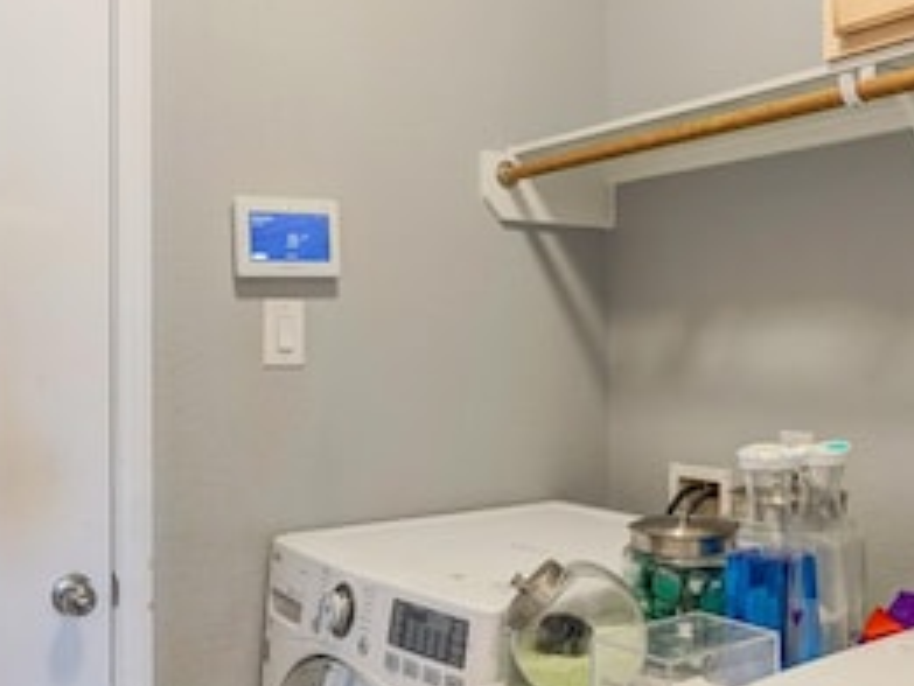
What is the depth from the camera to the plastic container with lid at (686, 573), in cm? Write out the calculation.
Opposite edges: (626, 548), (730, 548)
Actual span across the view ≈ 14.1 cm
Span in pixels = 730 − 626 = 104 px
Focal length ≈ 970 px
Depth = focal length × actual span ÷ span in pixels = 970 × 14.1 ÷ 104 = 131.5 cm
